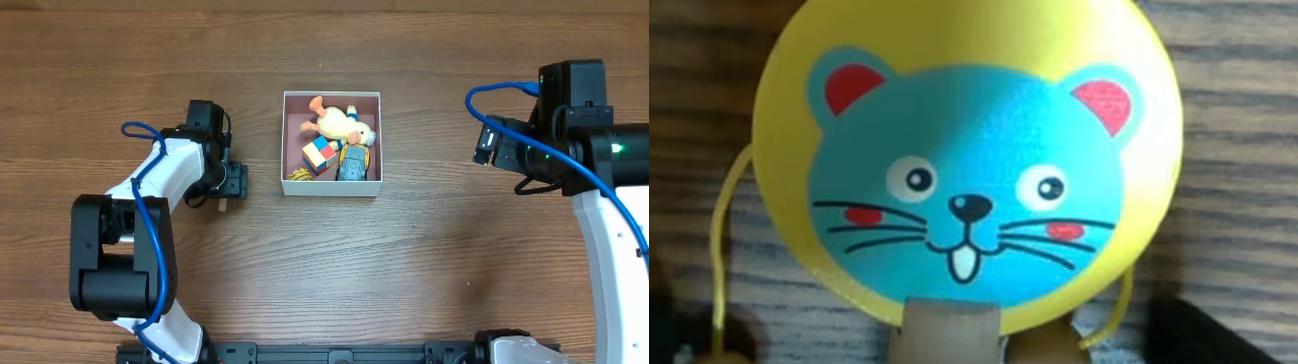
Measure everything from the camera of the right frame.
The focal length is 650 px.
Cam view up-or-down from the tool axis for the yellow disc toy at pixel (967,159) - up
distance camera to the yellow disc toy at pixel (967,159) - 7.4 cm
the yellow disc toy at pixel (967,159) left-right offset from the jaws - 0.7 cm right
